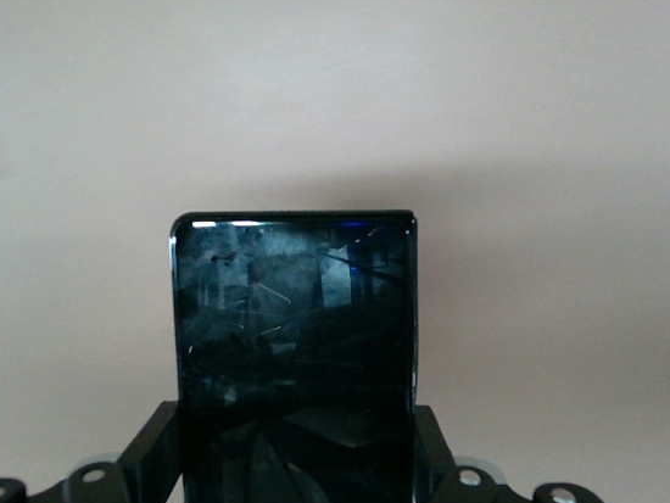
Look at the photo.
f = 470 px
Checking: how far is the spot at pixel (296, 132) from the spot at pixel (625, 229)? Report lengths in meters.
About 0.22 m.
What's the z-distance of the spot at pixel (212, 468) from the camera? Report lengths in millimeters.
Roughly 141 mm.
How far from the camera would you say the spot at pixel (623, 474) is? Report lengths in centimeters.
Roughly 36 cm from the viewpoint.
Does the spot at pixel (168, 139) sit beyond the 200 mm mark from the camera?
Yes.
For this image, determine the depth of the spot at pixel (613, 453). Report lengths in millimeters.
About 352 mm.
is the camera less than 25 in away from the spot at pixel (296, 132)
Yes.
